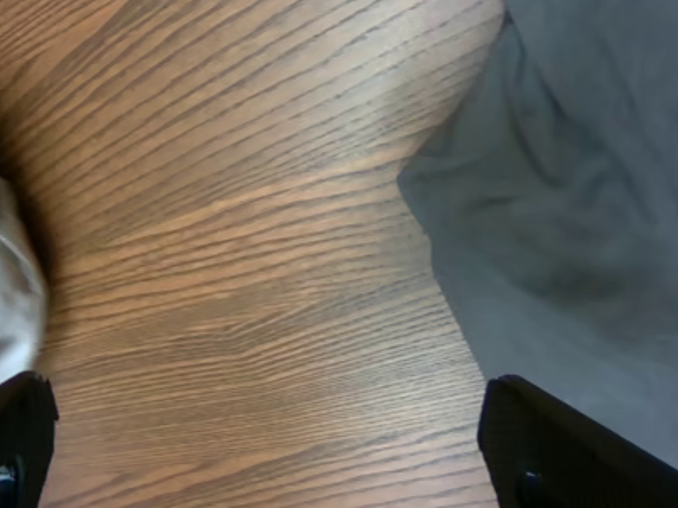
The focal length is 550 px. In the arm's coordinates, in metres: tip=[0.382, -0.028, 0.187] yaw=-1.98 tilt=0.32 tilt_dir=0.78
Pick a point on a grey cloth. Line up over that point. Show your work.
Grey cloth: pixel (606, 186)
Where the gripper would land: (385, 158)
Error right in the picture ≈ 0.094 m
Error up in the picture ≈ -0.002 m
Picture right, in the arm's axes = (cos(yaw), sin(yaw)) = (cos(-1.98), sin(-1.98)) = (-0.398, -0.917)
Picture up, in the arm's axes = (-sin(yaw), cos(yaw)) = (0.917, -0.398)
Move = error right × picture right + error up × picture up = 0.094 × (-0.398, -0.917) + (-0.002) × (0.917, -0.398) = (-0.039, -0.085) m
New position = tip + move = (0.382, -0.028) + (-0.039, -0.085) = (0.343, -0.113) m
Distance to move = √((-0.039)² + (-0.085)²) = 0.094 m
Lined up before the move (within 0.02 m)? 0.094 ≥ 0.02, so no
